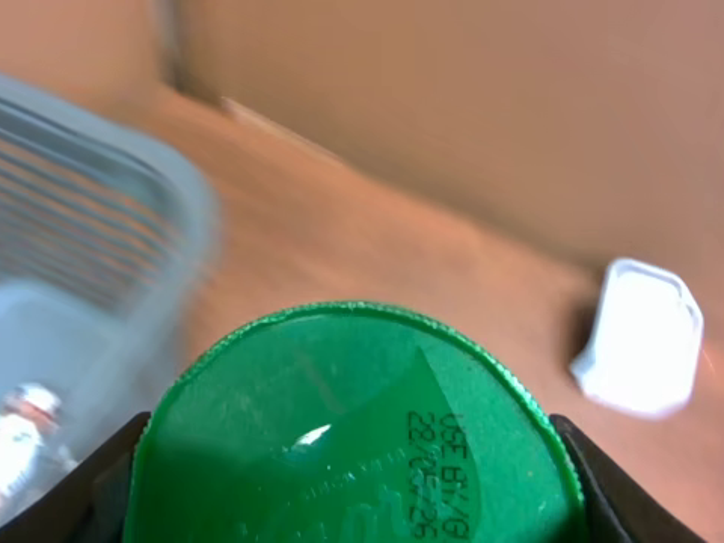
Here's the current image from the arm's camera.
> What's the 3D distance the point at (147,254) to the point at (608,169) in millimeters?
475 millimetres.
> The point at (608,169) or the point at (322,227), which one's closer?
The point at (608,169).
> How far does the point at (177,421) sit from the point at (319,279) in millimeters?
523 millimetres.
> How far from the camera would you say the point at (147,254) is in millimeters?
351 millimetres.
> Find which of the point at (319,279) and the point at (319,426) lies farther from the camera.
The point at (319,279).
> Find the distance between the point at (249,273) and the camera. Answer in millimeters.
579 millimetres.
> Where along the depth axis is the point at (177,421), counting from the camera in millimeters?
71 millimetres.
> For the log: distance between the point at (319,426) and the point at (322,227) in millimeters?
573 millimetres.
